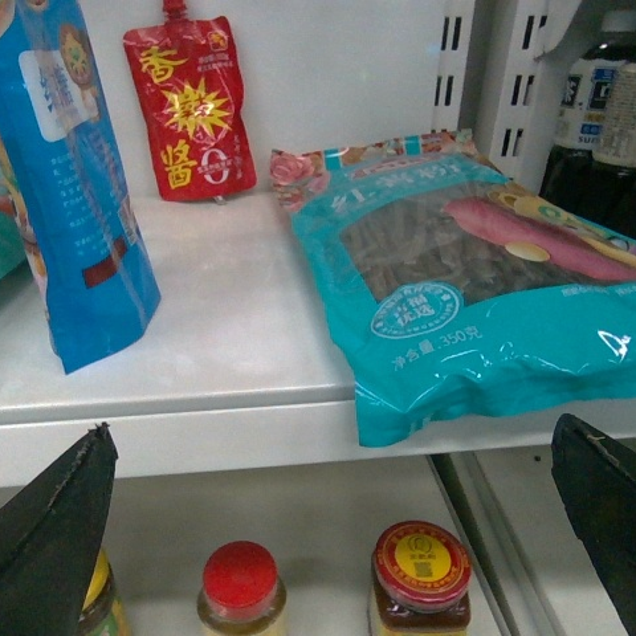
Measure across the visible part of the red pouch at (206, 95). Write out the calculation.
Real size: about 9.4 cm
Edge pixels: (142, 111), (243, 86)
Size in the image = sqrt((243 - 142)^2 + (111 - 86)^2) = 104 px
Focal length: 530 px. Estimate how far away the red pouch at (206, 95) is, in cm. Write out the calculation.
Depth = focal length * real size / size in the image = 530 * 9.4 / 104 = 47.9 cm
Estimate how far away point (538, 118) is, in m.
0.524
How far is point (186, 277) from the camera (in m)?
0.357
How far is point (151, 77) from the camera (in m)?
0.463
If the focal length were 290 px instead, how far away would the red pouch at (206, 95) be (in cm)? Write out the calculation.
Depth = focal length * real size / size in the image = 290 * 9.4 / 104 = 26.2 cm
